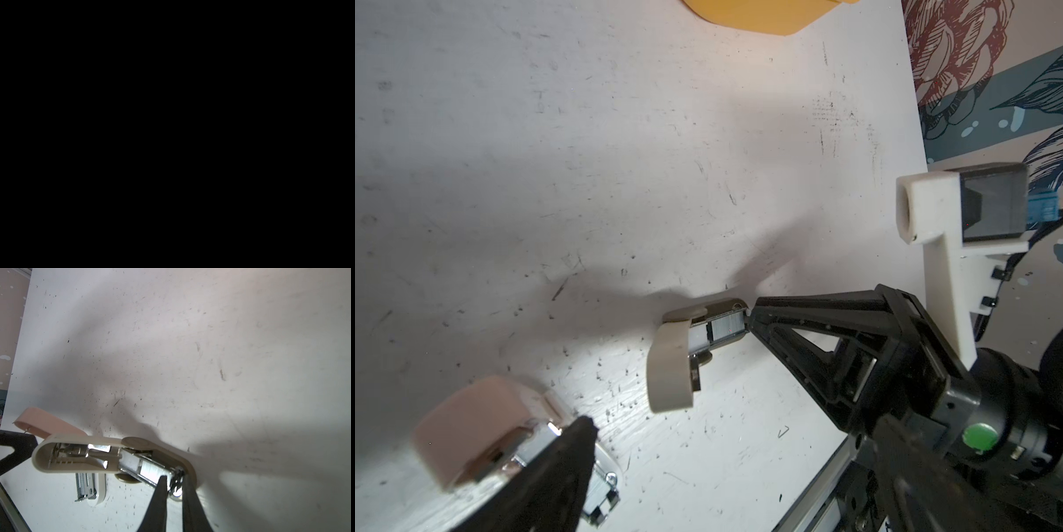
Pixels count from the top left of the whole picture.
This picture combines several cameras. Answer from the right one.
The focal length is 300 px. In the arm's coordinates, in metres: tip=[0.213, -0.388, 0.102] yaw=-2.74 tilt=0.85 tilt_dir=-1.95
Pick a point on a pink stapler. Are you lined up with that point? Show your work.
Pink stapler: pixel (466, 428)
Going straight down, the gripper lands at: (626, 372)
Offset right in the picture ~ -0.064 m
Offset up in the picture ~ 0.010 m, after correcting for the viewing angle (in raw pixels, the point is below the landing spot)
Picture right, in the arm's axes = (cos(yaw), sin(yaw)) = (cos(-2.74), sin(-2.74)) = (-0.920, -0.391)
Picture up, in the arm's axes = (-sin(yaw), cos(yaw)) = (0.391, -0.920)
Move = offset right * picture right + offset up * picture up = -0.064 * (-0.920, -0.391) + 0.010 * (0.391, -0.920) = (0.063, 0.016) m
Target = tip + move = (0.213, -0.388) + (0.063, 0.016) = (0.276, -0.372) m
Distance to move = sqrt(0.063**2 + 0.016**2) = 0.065 m
Lined up (within 0.02 m)? 0.065 >= 0.02, so no
